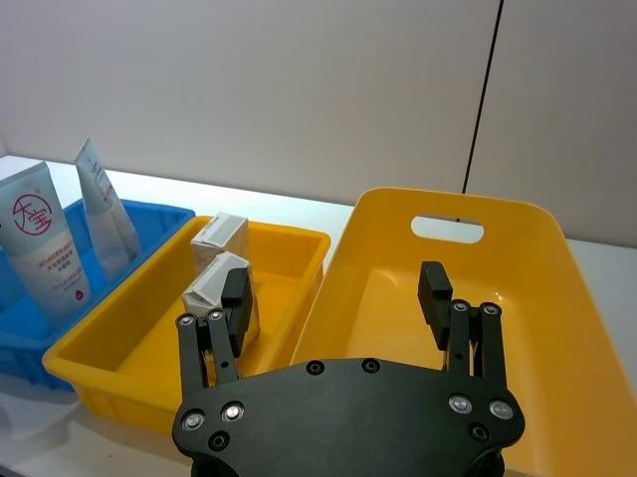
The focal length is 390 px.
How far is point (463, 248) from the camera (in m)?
0.459
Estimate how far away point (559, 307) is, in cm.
34.0
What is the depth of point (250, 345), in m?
0.401
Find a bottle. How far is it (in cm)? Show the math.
Pixel: (45, 249)
Endpoints: (13, 175), (63, 316)
Size in the image = sqrt((63 - 13)^2 + (316 - 175)^2) = 150 px
Physical size: about 14.5 cm
Depth = focal length * physical size / size in the image = 390 * 14.5 / 150 = 37.7 cm
